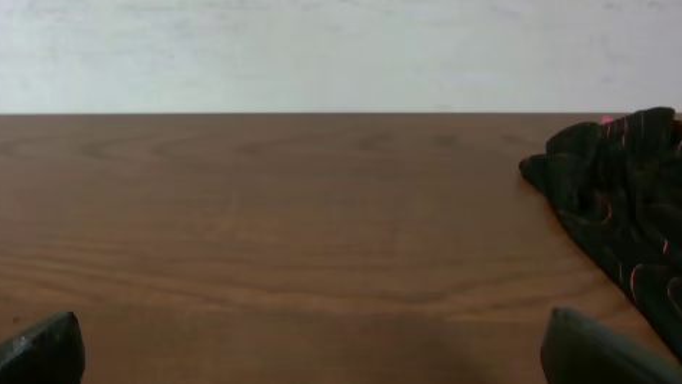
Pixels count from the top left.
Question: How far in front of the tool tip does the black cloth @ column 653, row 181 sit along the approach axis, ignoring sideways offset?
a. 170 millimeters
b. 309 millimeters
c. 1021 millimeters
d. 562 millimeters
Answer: b.

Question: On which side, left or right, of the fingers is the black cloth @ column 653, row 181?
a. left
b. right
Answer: b.

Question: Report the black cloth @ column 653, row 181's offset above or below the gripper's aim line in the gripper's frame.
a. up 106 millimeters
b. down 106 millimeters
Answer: b.

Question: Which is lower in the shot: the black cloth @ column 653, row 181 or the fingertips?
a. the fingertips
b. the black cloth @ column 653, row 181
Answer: a.

